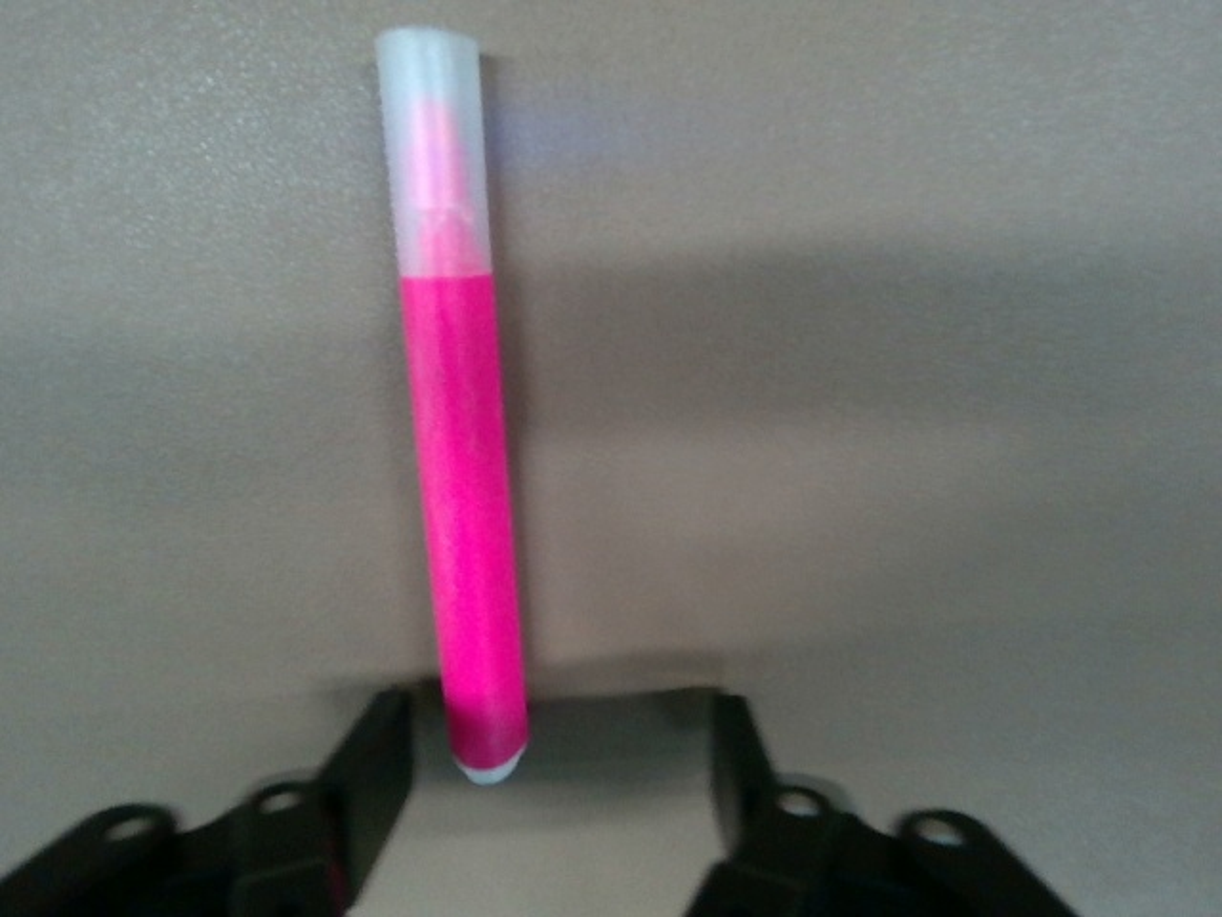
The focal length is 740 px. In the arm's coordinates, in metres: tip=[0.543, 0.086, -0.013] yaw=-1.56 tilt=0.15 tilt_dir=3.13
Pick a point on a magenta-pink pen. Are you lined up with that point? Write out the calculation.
Magenta-pink pen: pixel (426, 65)
Spot straight below the gripper: (567, 730)
Error right in the picture ≈ -0.016 m
Error up in the picture ≈ 0.129 m
Picture right, in the arm's axes = (cos(yaw), sin(yaw)) = (cos(-1.56), sin(-1.56)) = (0.011, -1.000)
Picture up, in the arm's axes = (-sin(yaw), cos(yaw)) = (1.000, 0.011)
Move = error right × picture right + error up × picture up = -0.016 × (0.011, -1.000) + 0.129 × (1.000, 0.011) = (0.129, 0.017) m
New position = tip + move = (0.543, 0.086) + (0.129, 0.017) = (0.672, 0.103) m
Length of the move = √(0.129² + 0.017²) = 0.130 m
Lined up (within 0.02 m)? 0.130 ≥ 0.02, so no
